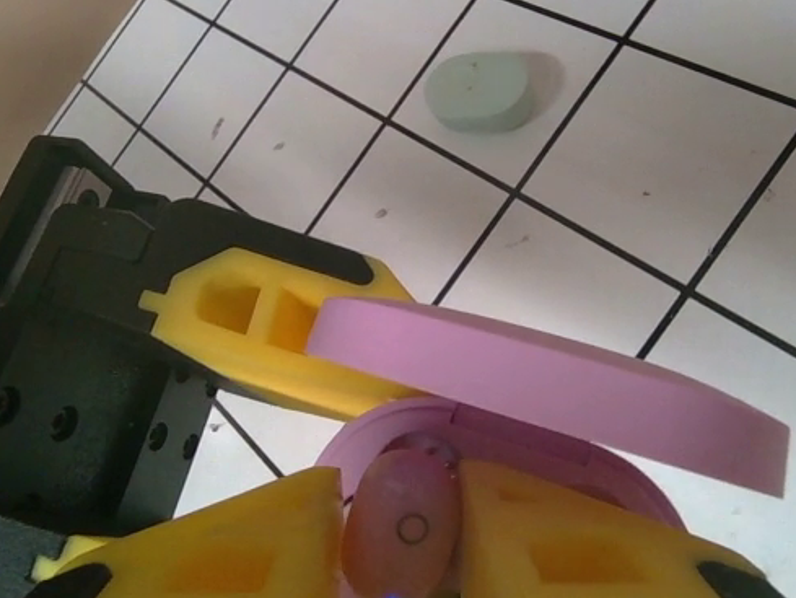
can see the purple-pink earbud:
yes
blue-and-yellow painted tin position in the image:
blue-and-yellow painted tin not found
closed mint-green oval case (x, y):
(x=481, y=92)
